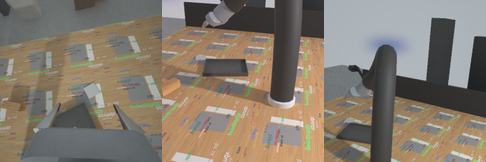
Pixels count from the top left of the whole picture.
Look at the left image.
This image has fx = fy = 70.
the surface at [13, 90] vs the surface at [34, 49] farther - the surface at [34, 49]
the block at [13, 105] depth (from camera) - 28.4 centimetres
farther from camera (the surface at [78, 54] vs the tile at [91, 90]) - the surface at [78, 54]
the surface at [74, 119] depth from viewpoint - 27.4 centimetres
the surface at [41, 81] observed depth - 33.5 centimetres
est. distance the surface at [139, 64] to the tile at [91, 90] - 23.0 centimetres
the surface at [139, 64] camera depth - 31.0 centimetres
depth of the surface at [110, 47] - 34.7 centimetres
